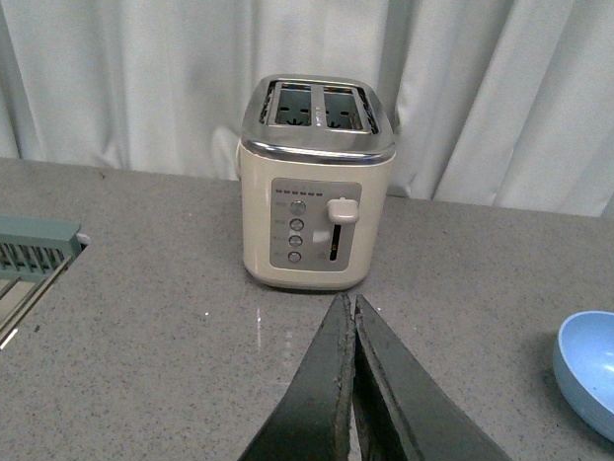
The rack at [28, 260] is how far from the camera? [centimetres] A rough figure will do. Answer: 54
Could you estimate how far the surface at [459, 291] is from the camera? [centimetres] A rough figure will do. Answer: 49
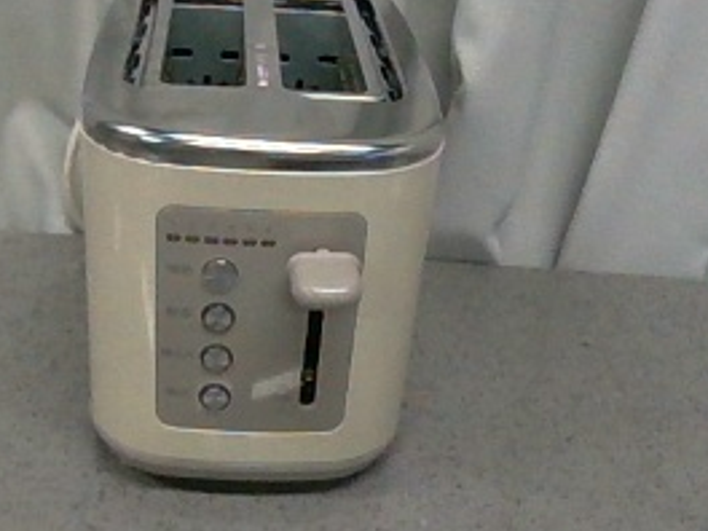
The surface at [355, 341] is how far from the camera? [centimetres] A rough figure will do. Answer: 46
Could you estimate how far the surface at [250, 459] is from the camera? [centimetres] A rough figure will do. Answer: 49
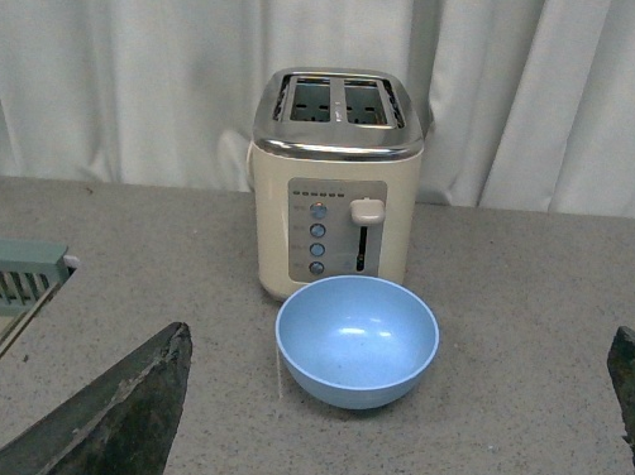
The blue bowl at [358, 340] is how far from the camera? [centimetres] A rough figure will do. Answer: 47
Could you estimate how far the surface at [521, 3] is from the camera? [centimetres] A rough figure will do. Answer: 58
